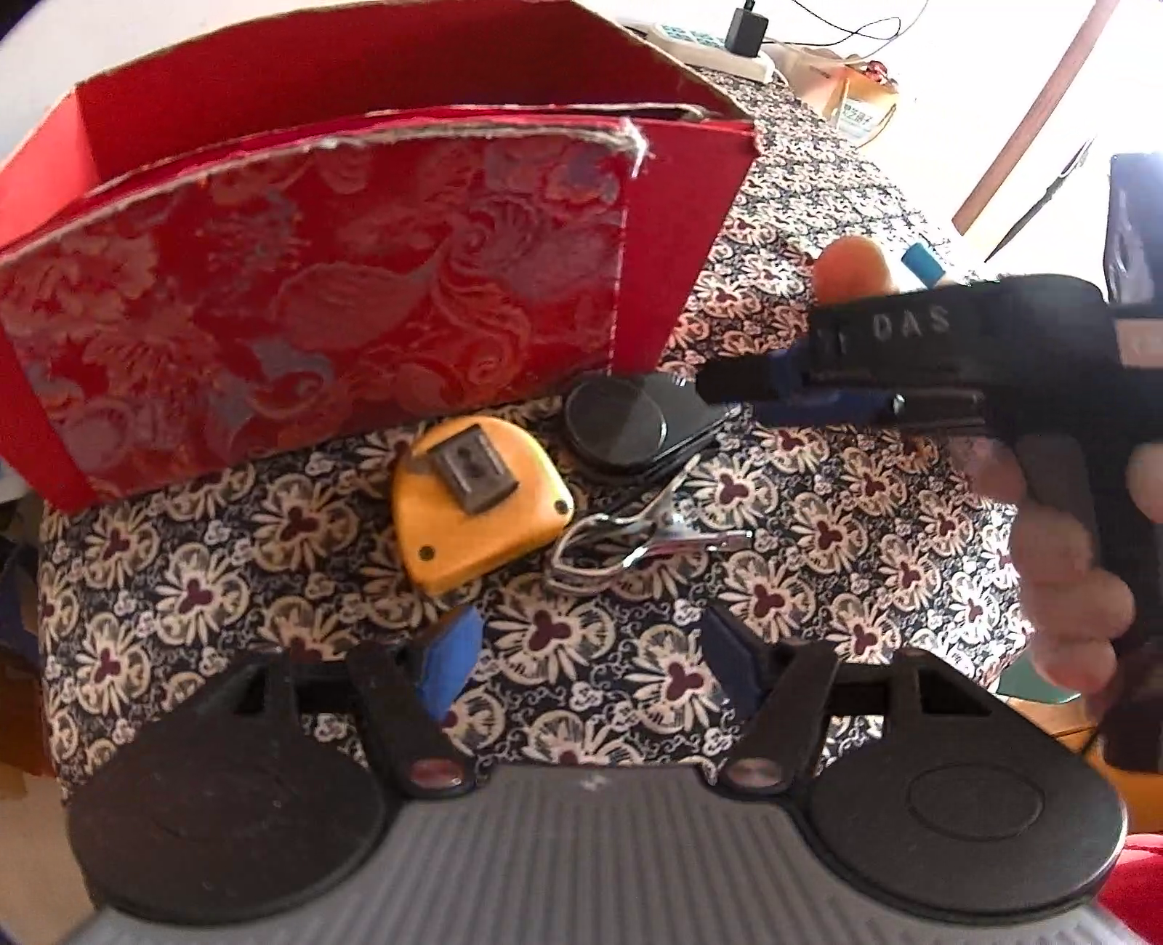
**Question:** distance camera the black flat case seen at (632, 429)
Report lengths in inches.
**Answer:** It's about 8.0 in away.

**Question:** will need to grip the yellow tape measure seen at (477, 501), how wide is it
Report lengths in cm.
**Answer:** Roughly 5.7 cm.

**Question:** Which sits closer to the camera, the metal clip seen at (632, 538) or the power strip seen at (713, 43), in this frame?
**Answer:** The metal clip, by the look of it.

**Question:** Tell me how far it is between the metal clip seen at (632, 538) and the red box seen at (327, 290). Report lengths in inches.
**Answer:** It's about 5.1 in.

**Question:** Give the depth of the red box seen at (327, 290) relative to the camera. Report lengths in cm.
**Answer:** Around 12.9 cm.

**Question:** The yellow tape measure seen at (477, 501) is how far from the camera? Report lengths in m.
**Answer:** Maybe 0.170 m.

